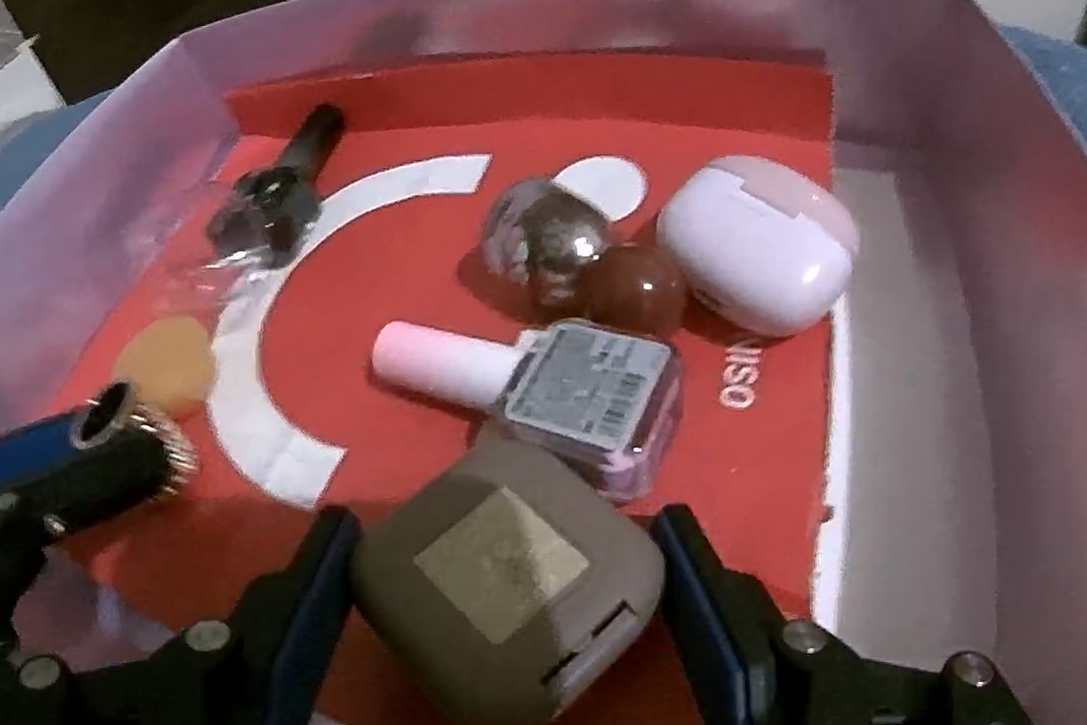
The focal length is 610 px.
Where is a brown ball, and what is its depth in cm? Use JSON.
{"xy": [636, 285], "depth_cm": 14.2}
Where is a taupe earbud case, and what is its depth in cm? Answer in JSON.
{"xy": [507, 592], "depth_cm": 9.8}
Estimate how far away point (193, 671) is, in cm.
6.6
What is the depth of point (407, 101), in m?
0.225
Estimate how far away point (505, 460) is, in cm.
11.8
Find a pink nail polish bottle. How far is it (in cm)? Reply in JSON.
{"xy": [583, 392], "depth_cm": 12.9}
